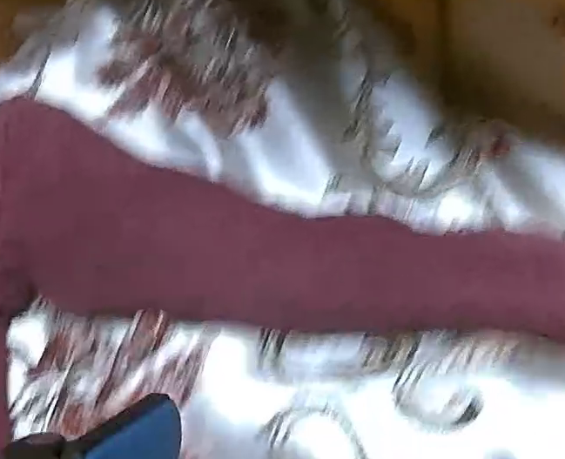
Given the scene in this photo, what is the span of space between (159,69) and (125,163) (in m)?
0.090

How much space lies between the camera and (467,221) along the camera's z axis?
0.941ft

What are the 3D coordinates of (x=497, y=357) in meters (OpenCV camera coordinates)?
(0.062, 0.037, 0.178)

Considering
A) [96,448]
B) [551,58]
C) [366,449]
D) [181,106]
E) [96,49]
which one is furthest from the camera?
[96,49]

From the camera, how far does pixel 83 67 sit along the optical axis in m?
0.466

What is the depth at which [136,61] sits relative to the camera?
44.0cm

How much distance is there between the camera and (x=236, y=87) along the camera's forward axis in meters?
0.419

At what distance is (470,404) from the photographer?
17.0cm

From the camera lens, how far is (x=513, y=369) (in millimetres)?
171

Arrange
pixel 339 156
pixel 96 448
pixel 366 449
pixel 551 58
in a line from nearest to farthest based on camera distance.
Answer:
pixel 96 448 < pixel 366 449 < pixel 551 58 < pixel 339 156

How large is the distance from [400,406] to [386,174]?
0.595 ft

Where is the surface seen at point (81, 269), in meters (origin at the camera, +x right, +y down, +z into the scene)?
(-0.107, 0.020, 0.332)

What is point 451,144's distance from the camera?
0.326 metres

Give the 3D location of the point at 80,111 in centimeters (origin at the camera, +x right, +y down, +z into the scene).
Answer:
(-14.4, -8.2, 43.7)

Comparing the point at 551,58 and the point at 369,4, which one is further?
the point at 369,4

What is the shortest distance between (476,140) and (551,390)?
19.6 centimetres

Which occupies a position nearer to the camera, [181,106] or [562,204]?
[562,204]

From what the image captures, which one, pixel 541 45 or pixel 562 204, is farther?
pixel 541 45

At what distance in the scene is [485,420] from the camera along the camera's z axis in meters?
0.163

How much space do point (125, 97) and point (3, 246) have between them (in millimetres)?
128

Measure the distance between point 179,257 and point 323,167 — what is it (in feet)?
0.355

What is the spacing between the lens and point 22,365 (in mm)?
331

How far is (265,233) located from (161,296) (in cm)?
5.6
